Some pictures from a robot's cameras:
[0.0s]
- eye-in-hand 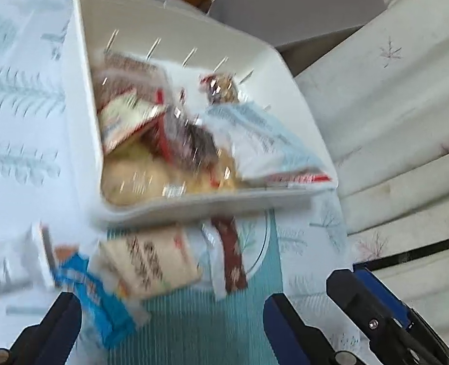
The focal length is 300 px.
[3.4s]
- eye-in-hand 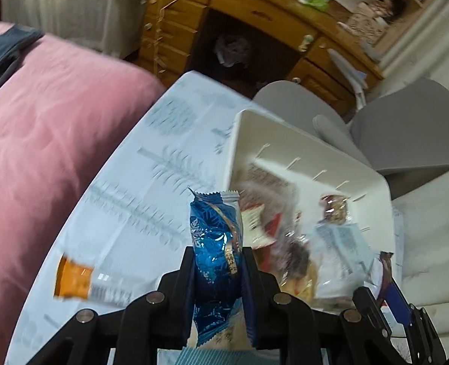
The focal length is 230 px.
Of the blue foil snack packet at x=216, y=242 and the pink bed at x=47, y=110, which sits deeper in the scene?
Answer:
The pink bed.
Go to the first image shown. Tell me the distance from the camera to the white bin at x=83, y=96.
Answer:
20.0 centimetres.
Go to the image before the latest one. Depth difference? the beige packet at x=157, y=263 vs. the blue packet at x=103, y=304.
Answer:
6.7 centimetres.
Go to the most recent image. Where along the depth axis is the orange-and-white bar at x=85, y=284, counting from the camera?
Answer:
22.1 centimetres.
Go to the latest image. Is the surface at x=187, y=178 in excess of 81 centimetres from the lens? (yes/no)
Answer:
No.
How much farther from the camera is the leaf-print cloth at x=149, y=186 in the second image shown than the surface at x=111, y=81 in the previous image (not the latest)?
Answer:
4.7 centimetres.
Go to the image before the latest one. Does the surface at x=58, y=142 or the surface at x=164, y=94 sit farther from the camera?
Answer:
The surface at x=164, y=94.
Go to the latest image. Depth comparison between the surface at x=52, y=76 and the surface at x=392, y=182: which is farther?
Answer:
The surface at x=392, y=182.
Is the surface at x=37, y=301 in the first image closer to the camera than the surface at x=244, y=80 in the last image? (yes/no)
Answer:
Yes.
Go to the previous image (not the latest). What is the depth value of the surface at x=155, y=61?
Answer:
38.6 centimetres.
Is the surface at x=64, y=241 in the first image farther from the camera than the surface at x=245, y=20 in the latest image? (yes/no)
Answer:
No.
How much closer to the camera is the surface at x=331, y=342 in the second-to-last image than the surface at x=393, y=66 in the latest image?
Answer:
36.5 centimetres.
